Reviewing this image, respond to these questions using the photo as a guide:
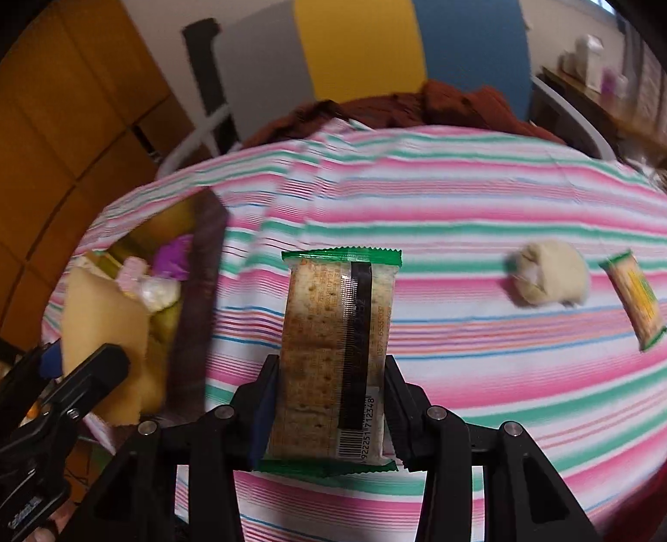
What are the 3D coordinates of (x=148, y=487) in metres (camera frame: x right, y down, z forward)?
(-0.046, 0.052, 0.036)

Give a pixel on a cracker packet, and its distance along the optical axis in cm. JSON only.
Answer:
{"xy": [334, 347], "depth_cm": 10.6}

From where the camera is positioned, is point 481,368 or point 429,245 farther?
point 429,245

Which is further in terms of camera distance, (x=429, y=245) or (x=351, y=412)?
(x=429, y=245)

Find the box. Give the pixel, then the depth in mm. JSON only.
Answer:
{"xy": [200, 291], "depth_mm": 237}

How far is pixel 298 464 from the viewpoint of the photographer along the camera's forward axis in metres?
0.084

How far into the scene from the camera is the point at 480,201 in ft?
0.864

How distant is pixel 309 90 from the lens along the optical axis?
0.776m

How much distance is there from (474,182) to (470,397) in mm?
246

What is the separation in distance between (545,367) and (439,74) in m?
0.854

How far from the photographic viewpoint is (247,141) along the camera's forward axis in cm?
71.6

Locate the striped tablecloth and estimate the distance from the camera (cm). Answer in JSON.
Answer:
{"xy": [460, 213], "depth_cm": 25.9}

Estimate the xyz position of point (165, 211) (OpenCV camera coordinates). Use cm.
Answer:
(-25.4, -9.5, 34.1)

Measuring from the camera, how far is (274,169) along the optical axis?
1.291 ft

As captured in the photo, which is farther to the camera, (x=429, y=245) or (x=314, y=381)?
(x=429, y=245)

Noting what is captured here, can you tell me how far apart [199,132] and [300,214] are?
2.616ft

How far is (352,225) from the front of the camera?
28.0cm

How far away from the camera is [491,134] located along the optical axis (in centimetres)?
32.5

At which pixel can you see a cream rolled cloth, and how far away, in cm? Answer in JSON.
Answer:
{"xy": [548, 280], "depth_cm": 16.5}

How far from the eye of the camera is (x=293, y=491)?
147mm

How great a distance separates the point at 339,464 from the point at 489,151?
1.318 feet
